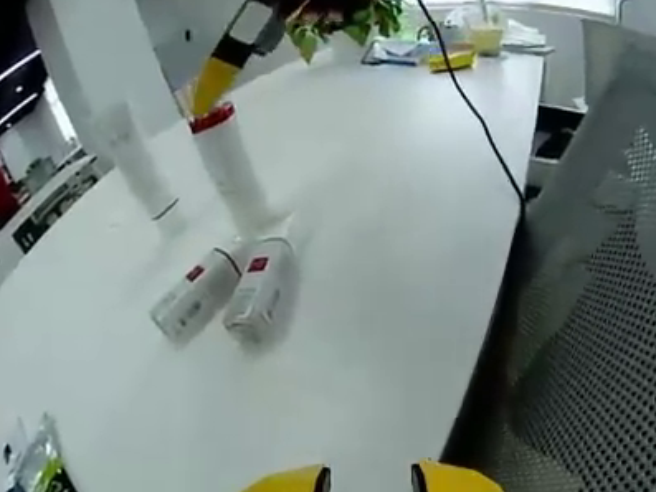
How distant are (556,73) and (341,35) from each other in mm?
1231

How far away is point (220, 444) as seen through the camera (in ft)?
0.592

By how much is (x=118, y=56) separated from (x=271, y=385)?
2.996 meters

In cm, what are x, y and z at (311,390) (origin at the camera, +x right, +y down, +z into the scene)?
(-1.1, 8.5, 19.4)

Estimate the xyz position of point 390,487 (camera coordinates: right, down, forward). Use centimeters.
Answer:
(2.8, 11.5, 13.6)

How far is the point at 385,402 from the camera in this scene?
17.4 cm

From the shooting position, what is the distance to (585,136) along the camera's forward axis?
0.173m

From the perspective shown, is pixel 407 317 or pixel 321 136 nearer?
pixel 407 317

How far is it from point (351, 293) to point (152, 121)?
296.5 cm

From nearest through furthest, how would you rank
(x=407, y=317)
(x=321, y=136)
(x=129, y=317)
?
(x=407, y=317) < (x=129, y=317) < (x=321, y=136)

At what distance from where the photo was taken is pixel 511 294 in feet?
0.707

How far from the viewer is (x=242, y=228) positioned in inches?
13.65

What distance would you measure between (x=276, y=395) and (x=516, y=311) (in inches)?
6.41

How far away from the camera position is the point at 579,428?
101mm

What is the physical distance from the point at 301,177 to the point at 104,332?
286 mm

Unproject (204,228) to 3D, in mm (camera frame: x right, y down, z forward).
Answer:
(-147, -24, 397)

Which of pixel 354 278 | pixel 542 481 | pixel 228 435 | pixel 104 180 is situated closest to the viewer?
pixel 542 481

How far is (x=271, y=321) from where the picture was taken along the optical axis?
0.239 m

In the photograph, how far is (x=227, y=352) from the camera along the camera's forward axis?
238 millimetres

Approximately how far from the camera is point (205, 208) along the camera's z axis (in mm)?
441

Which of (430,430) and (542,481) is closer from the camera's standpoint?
(542,481)

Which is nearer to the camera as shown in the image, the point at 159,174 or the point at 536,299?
the point at 536,299

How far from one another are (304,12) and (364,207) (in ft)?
0.640
